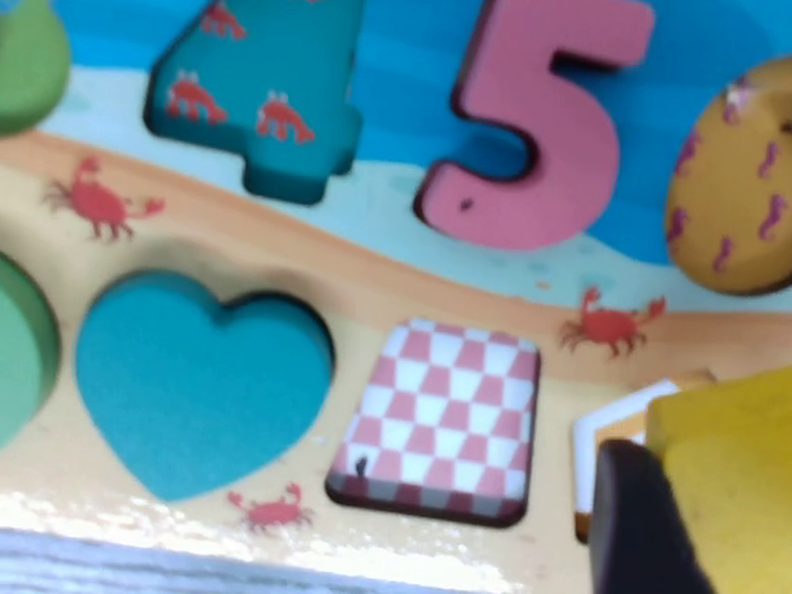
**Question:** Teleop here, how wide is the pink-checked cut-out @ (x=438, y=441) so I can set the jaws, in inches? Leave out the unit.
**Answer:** 1.1

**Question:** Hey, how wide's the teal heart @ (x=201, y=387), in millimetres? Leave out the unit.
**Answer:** 32

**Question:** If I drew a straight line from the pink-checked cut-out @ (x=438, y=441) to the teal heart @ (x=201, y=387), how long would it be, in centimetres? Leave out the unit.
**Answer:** 3.8

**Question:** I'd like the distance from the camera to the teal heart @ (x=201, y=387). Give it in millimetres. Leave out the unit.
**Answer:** 113

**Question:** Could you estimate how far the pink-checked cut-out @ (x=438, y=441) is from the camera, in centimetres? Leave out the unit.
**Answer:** 13.1

